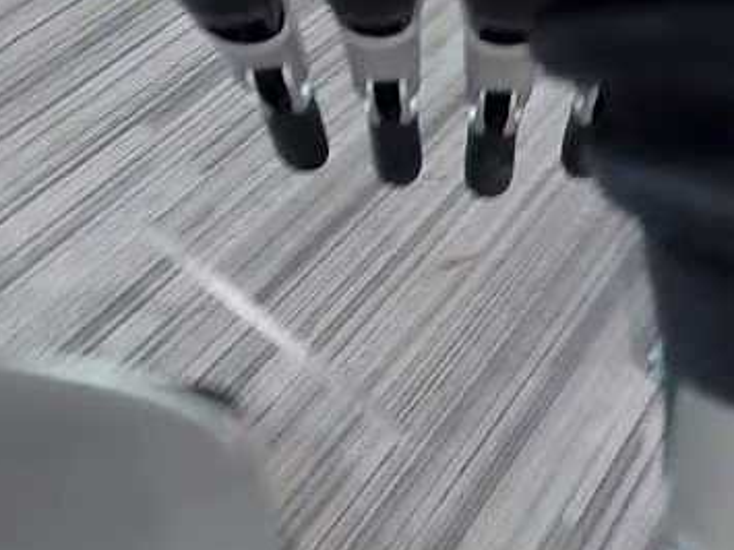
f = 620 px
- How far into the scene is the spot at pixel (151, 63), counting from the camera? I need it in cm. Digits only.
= 65.1
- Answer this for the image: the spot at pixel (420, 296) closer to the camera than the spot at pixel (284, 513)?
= Nope.
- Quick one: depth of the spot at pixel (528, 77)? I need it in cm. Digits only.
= 16.6
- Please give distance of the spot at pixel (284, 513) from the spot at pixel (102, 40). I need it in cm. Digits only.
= 46.7
